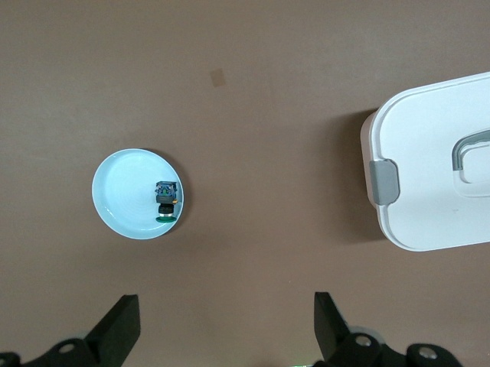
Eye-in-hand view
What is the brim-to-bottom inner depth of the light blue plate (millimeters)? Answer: 14 millimetres
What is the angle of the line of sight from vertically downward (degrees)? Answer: 12°
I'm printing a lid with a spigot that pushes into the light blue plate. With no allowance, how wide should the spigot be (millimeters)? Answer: 172 millimetres
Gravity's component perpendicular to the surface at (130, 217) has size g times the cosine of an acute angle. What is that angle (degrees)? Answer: 0°
